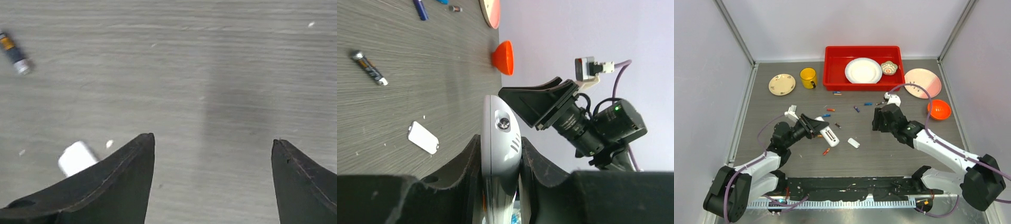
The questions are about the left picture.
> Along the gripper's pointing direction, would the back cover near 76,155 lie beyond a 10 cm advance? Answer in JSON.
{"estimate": false}
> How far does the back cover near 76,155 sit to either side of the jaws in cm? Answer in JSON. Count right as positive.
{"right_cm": -10.8}
